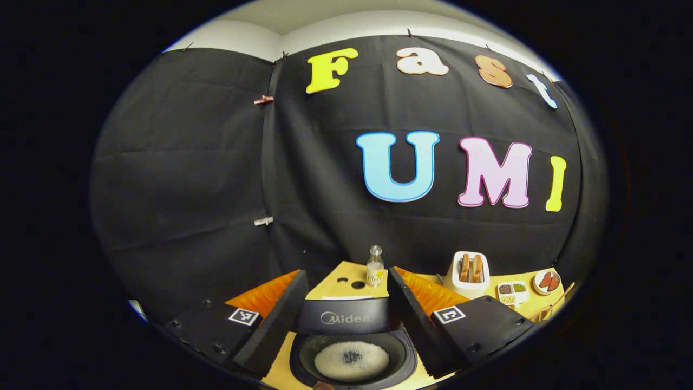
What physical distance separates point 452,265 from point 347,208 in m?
0.489

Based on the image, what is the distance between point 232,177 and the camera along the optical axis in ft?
2.206

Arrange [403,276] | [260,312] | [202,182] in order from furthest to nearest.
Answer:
[202,182] > [403,276] > [260,312]

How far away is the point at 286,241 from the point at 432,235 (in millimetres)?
711

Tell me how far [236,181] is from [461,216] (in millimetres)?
978

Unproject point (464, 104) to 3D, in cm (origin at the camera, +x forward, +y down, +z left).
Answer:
(47.8, -43.0, -48.1)

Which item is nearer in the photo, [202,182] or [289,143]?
[202,182]

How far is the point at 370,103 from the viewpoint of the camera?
0.645 meters

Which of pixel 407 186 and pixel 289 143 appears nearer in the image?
pixel 407 186

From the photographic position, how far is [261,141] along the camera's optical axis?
0.804 meters

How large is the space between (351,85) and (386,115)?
26.9 cm

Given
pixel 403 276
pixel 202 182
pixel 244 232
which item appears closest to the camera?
pixel 403 276

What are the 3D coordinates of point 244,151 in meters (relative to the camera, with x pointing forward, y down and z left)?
(0.718, -0.257, 0.502)

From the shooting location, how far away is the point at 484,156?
1.595 feet

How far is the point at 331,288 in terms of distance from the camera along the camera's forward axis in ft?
1.894

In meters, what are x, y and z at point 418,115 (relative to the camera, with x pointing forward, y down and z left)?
(0.576, -0.377, -0.287)

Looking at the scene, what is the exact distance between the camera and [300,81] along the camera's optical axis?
0.736m

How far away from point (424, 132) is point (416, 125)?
0.147 feet

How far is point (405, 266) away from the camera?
66.7 cm

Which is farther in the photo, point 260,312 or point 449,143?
point 449,143

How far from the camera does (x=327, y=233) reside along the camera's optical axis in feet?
2.617

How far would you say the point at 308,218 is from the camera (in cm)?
81.9

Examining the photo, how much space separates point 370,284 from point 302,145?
2.420 ft
